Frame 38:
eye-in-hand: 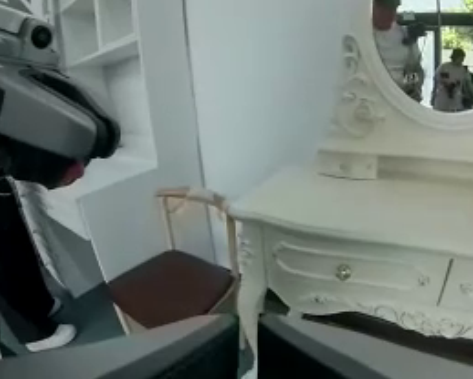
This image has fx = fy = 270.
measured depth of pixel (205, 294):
91 cm
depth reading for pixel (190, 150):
125 cm
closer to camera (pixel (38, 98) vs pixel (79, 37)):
pixel (38, 98)
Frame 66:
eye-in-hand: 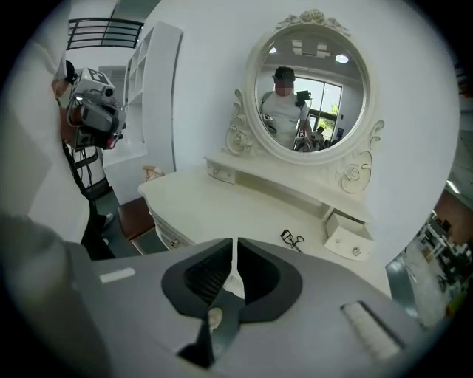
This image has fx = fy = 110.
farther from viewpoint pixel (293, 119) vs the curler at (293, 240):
pixel (293, 119)
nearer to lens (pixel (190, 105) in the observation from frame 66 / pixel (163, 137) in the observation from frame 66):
pixel (190, 105) in the observation from frame 66
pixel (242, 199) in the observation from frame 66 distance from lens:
42 cm
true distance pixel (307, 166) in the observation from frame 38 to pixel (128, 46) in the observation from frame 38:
87 cm
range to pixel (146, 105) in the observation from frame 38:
103 cm
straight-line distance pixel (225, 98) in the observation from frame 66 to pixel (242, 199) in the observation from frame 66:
56 cm
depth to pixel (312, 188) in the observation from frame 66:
37 cm
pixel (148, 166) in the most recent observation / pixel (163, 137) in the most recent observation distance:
29 cm
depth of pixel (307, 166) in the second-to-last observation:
91 cm
